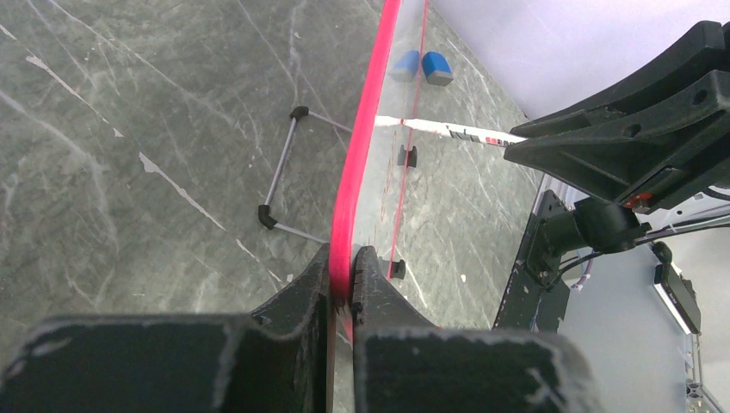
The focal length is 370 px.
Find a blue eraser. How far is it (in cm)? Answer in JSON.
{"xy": [436, 70], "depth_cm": 59.0}
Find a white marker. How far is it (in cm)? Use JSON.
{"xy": [462, 132], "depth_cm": 27.0}
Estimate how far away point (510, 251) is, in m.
0.572
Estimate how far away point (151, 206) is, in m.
0.314
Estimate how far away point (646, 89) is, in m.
0.214
